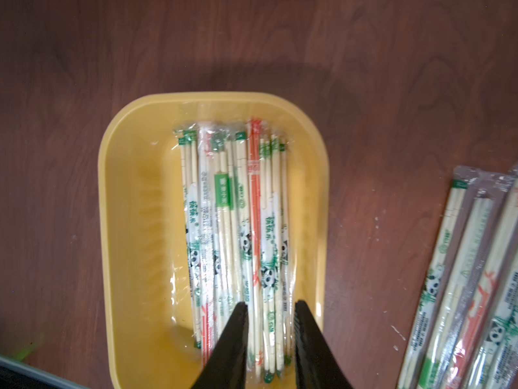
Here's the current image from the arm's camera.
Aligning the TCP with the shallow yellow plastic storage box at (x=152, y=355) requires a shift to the left.
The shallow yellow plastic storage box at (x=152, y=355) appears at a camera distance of 0.20 m.
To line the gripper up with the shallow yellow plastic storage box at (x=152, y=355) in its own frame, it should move 0.11 m left and 0.13 m down.
